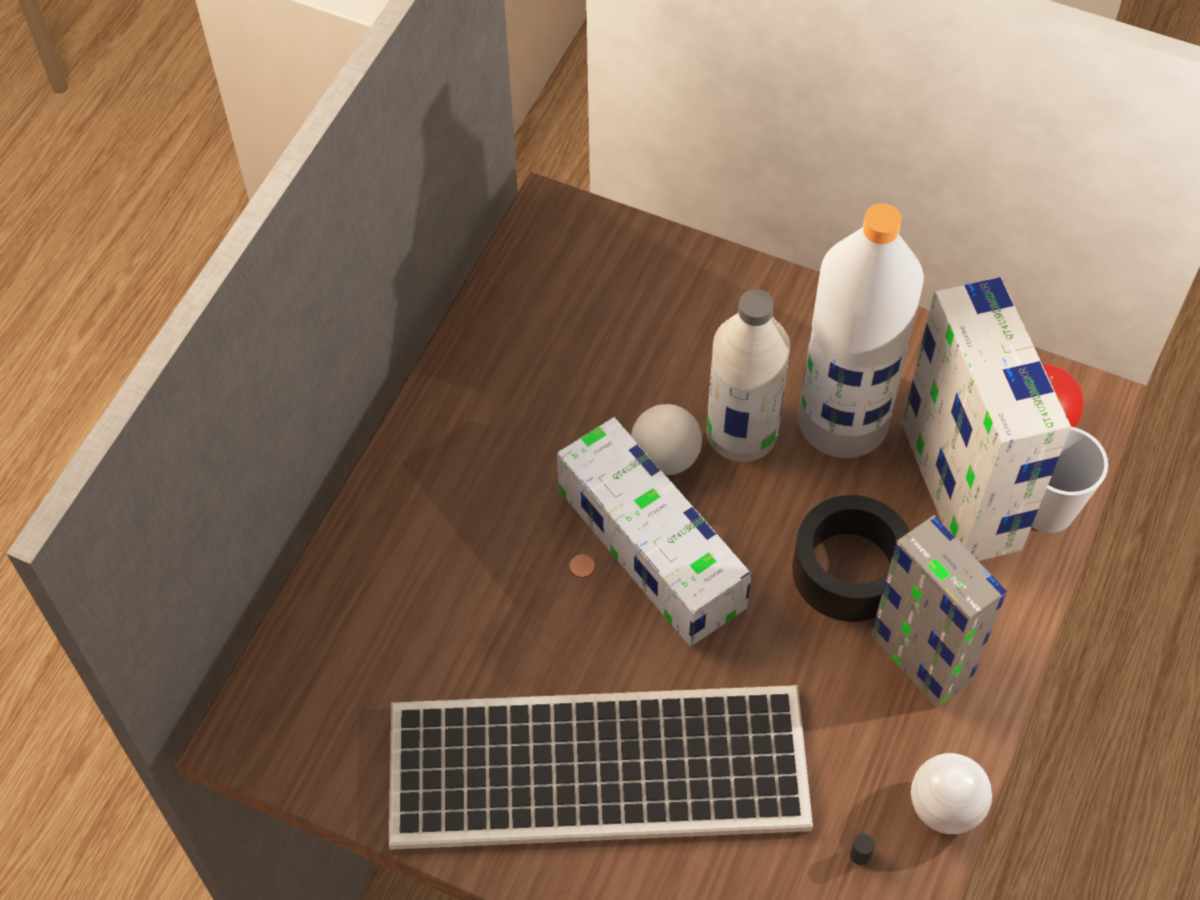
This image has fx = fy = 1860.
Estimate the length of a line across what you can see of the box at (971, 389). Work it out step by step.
Physical size ≈ 23.8 cm
Endpoints: (933, 295), (1029, 531)
Apparent size = √((1029 − 933)² + (531 − 295)²) = 255 px
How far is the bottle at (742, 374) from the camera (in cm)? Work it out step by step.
Physical size ≈ 6.6 cm
Endpoints: (711, 372), (785, 378)
Apparent size = √((785 − 711)² + (378 − 372)²) = 74 px
Distance from the camera = focal length × physical size / apparent size = 1860 × 6.6 / 74 = 165.9 cm
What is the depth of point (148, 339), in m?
2.916
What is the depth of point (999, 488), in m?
1.596
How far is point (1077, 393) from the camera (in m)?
1.736
